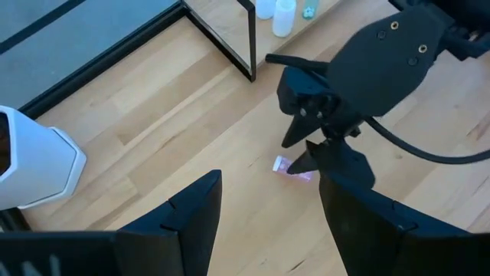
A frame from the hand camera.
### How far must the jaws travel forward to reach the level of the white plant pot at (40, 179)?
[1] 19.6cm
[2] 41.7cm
[1] 19.6cm

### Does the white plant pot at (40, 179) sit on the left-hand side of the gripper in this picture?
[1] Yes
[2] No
[1] Yes

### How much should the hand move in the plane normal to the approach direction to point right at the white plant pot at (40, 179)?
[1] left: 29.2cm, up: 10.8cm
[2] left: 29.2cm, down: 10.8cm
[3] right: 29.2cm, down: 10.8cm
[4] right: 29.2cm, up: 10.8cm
[2] left: 29.2cm, down: 10.8cm

